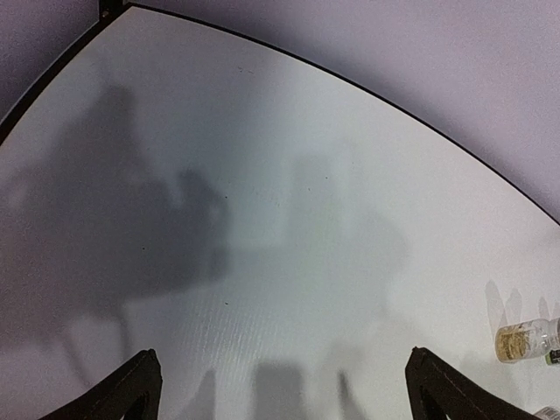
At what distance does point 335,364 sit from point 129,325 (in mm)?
167

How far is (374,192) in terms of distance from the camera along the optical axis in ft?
1.059

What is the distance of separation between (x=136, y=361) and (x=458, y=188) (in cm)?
45.3

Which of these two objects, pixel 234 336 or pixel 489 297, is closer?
pixel 234 336

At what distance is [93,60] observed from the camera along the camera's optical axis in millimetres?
275

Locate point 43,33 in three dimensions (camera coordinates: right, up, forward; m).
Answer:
(-0.292, 0.225, 0.257)

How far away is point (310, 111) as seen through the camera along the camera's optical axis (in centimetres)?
34.4

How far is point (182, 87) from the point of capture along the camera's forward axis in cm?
29.8

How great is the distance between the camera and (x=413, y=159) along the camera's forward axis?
376 millimetres

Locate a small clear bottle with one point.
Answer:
(523, 339)

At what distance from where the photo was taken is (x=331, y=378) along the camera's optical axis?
0.722 ft

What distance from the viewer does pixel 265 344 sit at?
217 mm

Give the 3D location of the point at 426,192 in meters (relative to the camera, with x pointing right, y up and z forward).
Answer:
(0.200, 0.024, 0.357)

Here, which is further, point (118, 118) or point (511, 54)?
point (511, 54)

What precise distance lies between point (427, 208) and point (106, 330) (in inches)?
14.39

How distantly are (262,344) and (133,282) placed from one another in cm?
10.9

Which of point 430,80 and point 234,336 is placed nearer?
point 234,336

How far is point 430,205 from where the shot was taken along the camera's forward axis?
35.1cm
